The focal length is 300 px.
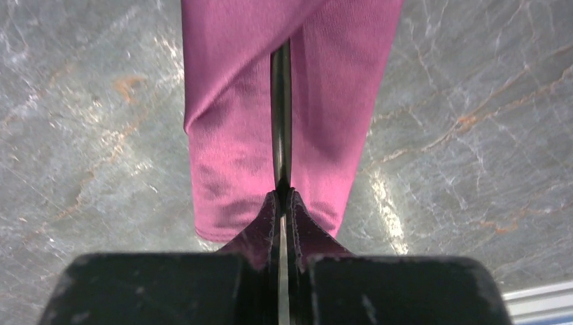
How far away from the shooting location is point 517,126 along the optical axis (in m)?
0.17

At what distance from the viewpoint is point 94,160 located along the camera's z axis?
0.596 ft

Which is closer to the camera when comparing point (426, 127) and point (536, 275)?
point (426, 127)

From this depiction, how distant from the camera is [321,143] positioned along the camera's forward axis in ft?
0.53

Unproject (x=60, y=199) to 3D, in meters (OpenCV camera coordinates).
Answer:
(-0.151, 0.025, 0.201)

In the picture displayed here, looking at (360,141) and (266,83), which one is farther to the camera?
(360,141)

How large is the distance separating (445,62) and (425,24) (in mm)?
22

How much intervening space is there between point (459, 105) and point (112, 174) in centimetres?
20.5

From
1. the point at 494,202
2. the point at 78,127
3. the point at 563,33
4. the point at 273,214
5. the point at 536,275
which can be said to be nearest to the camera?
the point at 273,214

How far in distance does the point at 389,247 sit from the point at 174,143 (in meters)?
0.17

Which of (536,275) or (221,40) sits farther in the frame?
(536,275)

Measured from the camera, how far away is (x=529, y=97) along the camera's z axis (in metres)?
0.15

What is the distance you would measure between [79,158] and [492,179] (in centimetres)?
25.4

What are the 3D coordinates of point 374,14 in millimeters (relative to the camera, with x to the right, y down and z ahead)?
(39, -65, 132)

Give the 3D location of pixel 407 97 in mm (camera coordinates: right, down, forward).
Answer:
(63, -34, 156)

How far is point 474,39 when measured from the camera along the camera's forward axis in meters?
0.14

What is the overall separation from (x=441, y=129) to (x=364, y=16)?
7.7 cm

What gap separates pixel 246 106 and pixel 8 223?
204mm

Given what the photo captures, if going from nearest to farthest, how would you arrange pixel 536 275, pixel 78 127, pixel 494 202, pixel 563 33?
pixel 563 33, pixel 78 127, pixel 494 202, pixel 536 275

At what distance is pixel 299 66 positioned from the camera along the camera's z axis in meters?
0.14

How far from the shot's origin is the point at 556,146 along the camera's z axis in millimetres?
172

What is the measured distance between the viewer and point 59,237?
0.731 ft

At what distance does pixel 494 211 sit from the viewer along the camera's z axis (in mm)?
201
